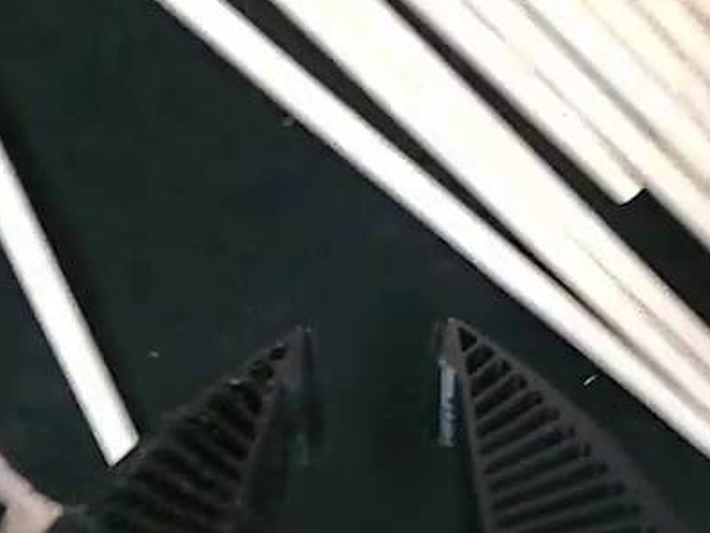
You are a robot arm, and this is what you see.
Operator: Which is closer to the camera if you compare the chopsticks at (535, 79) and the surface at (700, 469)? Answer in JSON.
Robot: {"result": "chopsticks at (535, 79)"}
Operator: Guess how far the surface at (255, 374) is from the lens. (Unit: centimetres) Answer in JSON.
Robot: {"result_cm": 12}
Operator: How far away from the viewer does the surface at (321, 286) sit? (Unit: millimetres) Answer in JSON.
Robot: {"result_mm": 154}
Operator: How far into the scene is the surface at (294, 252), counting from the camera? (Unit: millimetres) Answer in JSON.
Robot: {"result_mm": 151}
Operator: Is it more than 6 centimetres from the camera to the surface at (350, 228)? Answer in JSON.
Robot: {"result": true}
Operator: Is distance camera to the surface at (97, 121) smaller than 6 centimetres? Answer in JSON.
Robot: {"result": false}
